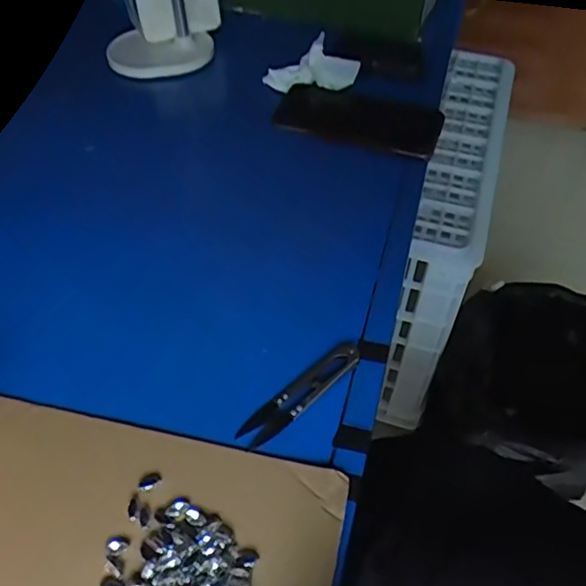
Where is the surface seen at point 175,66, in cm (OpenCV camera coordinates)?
(-13.2, -25.4, 65.4)

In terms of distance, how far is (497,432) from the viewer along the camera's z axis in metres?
0.80

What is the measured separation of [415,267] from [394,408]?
33.1cm

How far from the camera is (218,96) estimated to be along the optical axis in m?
0.76

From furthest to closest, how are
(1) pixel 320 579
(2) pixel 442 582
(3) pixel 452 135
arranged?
(3) pixel 452 135 > (2) pixel 442 582 > (1) pixel 320 579

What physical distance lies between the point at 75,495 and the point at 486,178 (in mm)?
585

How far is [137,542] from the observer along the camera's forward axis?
34.0cm

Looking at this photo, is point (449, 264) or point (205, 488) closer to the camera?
point (205, 488)

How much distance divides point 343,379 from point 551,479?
0.57m

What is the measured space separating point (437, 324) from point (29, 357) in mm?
511

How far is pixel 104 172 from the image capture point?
68.7 cm

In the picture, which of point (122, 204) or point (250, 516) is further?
point (122, 204)

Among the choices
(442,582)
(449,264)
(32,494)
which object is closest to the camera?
(32,494)

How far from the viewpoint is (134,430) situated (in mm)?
386

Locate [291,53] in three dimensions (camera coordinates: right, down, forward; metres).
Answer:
(-0.002, -0.271, 0.659)

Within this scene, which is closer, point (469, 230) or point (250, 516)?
point (250, 516)

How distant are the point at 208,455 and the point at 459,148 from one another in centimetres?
56.9

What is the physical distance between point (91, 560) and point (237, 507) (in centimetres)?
9.0

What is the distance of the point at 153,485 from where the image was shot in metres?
0.36

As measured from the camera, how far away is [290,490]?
36.2 centimetres

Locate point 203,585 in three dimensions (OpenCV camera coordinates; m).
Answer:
(-0.049, 0.161, 0.320)

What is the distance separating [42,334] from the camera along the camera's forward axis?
2.334 feet

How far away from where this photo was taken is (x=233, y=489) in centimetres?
36.0
